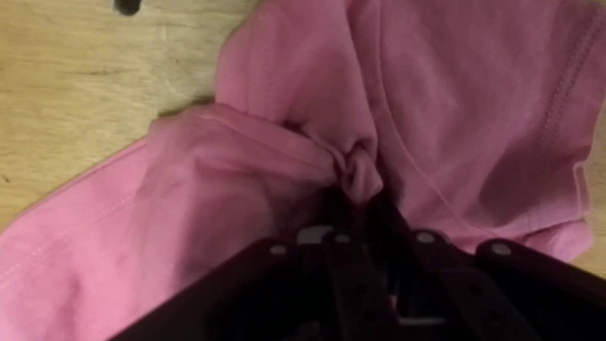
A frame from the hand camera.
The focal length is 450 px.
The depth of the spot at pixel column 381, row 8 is 14.7 centimeters.
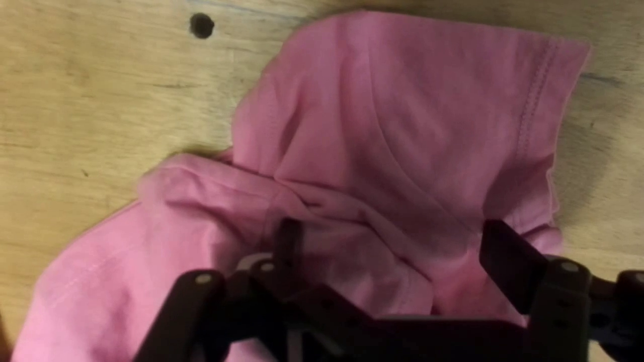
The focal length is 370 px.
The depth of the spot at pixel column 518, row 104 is 14.3 centimeters.
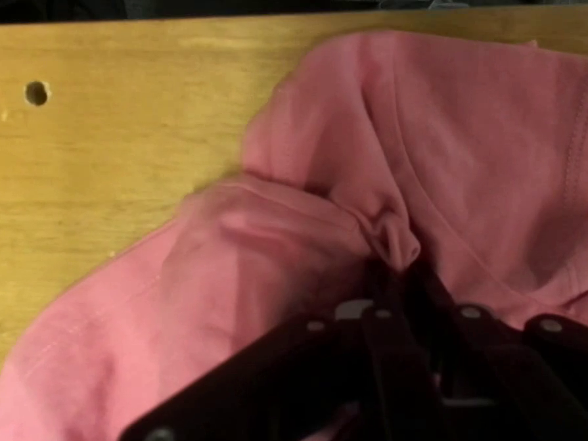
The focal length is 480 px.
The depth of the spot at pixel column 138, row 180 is 19.3 centimeters.
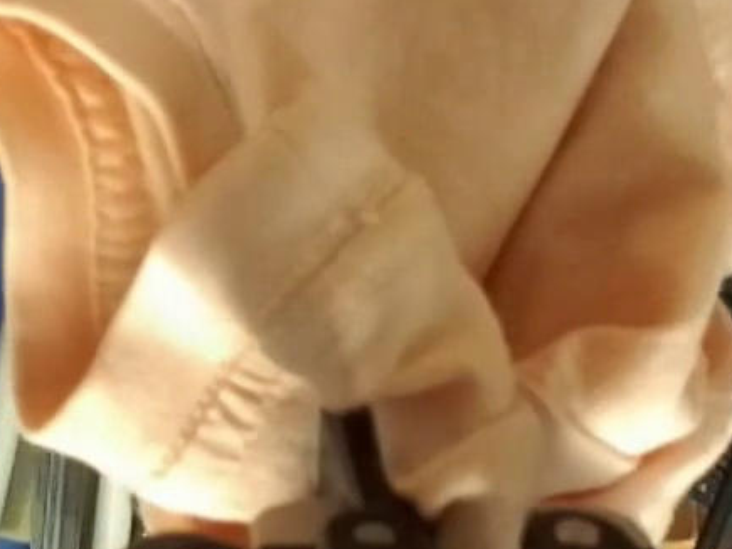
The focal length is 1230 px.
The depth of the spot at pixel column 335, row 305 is 14.9 centimeters.
